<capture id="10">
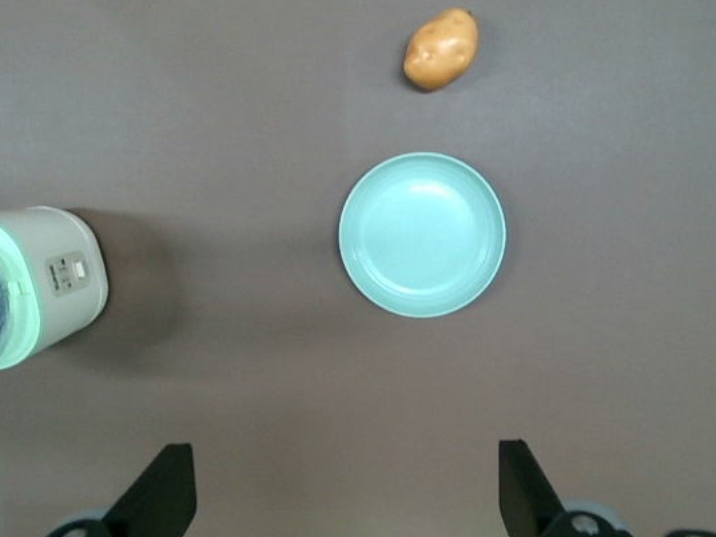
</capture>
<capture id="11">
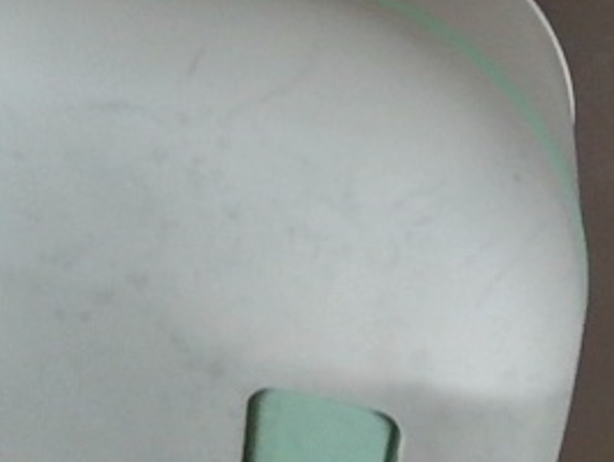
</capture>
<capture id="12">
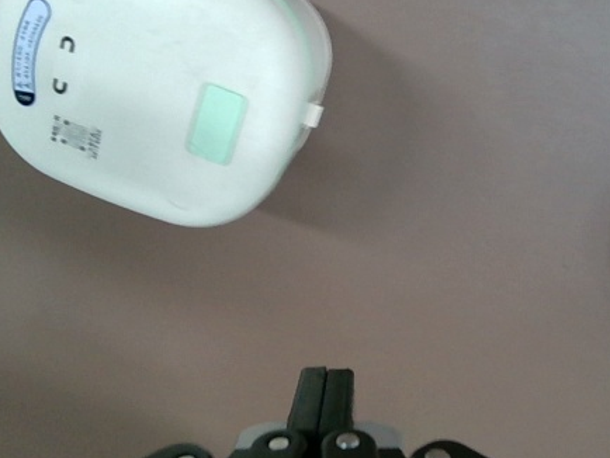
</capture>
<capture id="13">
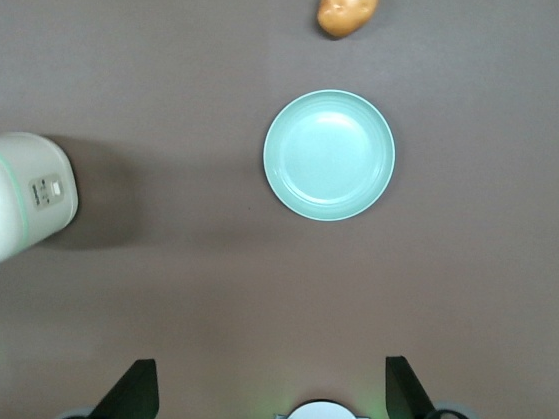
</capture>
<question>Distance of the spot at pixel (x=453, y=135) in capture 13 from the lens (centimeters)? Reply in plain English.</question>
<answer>It's 57.8 cm away.</answer>
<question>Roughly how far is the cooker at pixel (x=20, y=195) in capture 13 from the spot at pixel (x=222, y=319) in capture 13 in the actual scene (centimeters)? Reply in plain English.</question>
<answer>My estimate is 36.4 cm.</answer>
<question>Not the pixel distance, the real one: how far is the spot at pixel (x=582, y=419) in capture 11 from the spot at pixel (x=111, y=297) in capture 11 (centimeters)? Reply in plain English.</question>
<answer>It comes to 24.3 cm.</answer>
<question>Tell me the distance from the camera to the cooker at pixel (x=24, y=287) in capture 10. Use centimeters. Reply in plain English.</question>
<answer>The depth is 52.4 cm.</answer>
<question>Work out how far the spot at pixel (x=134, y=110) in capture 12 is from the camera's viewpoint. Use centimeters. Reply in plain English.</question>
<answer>That's 33.0 cm.</answer>
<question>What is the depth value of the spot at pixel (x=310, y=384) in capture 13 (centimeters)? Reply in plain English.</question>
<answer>Estimated at 71.1 cm.</answer>
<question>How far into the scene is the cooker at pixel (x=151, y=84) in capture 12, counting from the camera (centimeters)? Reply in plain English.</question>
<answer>The camera is 32.2 cm from the cooker at pixel (x=151, y=84) in capture 12.</answer>
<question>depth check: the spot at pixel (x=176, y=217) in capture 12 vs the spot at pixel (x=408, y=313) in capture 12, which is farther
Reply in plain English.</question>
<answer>The spot at pixel (x=408, y=313) in capture 12 is the more distant one.</answer>
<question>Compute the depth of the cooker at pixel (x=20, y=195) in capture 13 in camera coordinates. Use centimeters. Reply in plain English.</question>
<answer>Estimated at 50.0 cm.</answer>
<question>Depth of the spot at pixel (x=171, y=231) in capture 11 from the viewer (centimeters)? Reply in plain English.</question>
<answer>Around 14.0 cm.</answer>
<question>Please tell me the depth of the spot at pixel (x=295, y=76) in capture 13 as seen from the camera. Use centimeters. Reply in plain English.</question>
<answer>The depth is 57.7 cm.</answer>
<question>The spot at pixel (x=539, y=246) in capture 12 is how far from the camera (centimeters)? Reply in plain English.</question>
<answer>49.3 cm or so.</answer>
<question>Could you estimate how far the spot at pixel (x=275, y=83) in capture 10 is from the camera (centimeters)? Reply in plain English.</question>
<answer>Roughly 61.6 cm.</answer>
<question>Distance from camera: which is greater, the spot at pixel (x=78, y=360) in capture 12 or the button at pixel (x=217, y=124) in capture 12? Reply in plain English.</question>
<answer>The more distant is the spot at pixel (x=78, y=360) in capture 12.</answer>
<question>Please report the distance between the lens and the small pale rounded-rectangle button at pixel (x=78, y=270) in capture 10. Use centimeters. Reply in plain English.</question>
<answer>It's about 60.9 cm away.</answer>
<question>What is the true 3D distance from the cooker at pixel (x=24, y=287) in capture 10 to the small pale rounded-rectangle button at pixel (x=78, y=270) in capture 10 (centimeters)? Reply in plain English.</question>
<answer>Just about 8.6 cm.</answer>
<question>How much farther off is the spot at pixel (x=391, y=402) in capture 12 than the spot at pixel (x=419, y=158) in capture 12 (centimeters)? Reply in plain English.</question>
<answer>Something like 10.1 cm.</answer>
